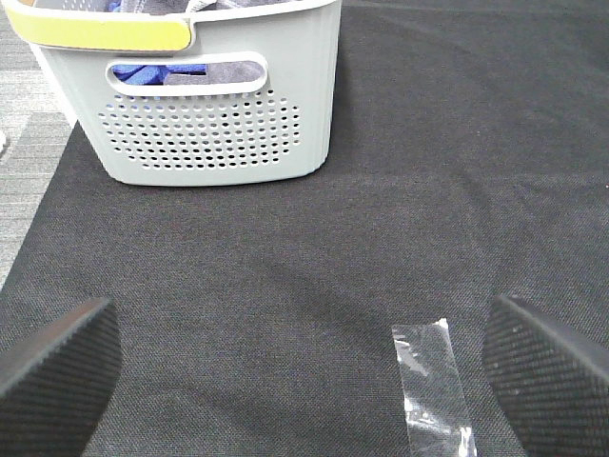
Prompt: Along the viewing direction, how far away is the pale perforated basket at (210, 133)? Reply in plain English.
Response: About 41.0 centimetres from the camera.

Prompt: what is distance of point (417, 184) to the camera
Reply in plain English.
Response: Estimated at 46.7 centimetres.

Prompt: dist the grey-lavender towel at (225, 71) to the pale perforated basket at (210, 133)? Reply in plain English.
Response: It comes to 6.4 centimetres.

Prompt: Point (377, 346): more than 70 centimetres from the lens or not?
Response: nope

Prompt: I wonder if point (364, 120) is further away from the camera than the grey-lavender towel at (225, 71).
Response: yep

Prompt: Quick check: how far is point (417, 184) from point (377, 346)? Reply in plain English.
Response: About 17.5 centimetres, straight-line.

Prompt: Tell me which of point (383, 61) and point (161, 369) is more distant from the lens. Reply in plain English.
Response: Point (383, 61) is farther.

